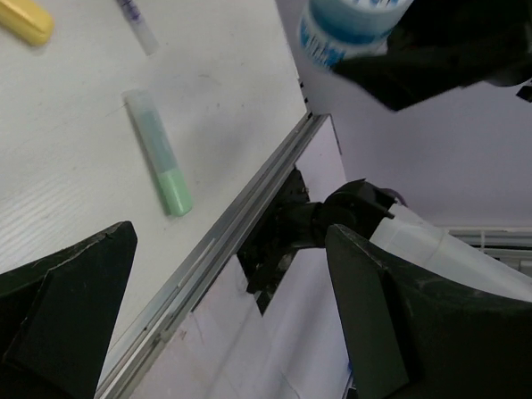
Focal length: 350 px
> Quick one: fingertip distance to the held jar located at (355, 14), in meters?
Around 0.160 meters, I'd say.
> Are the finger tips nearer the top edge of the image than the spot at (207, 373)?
Yes.
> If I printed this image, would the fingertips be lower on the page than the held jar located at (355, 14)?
Yes.
